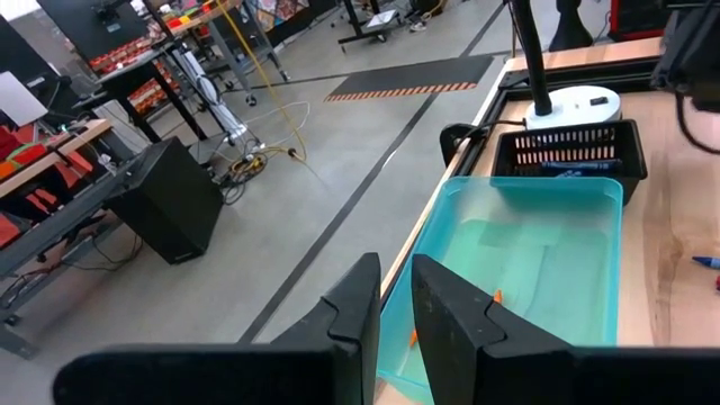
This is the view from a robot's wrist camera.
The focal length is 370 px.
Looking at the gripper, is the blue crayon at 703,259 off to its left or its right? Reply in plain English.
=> Right.
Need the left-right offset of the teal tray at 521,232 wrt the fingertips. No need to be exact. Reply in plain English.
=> My estimate is 18 cm right.
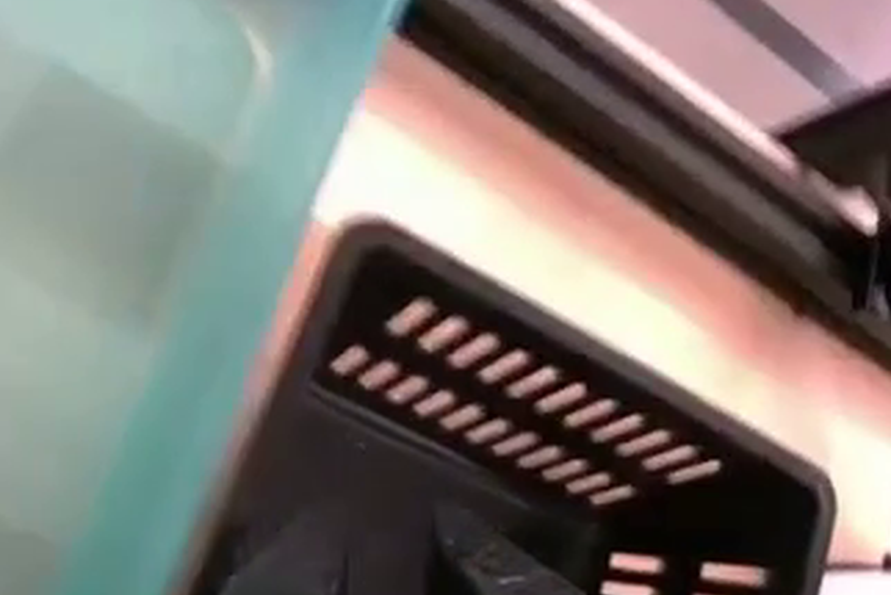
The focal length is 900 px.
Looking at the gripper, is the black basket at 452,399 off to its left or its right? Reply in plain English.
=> Right.
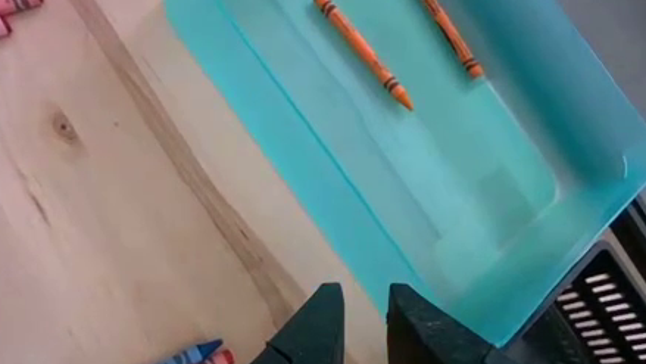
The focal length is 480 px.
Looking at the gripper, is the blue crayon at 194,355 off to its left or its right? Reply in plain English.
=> Left.
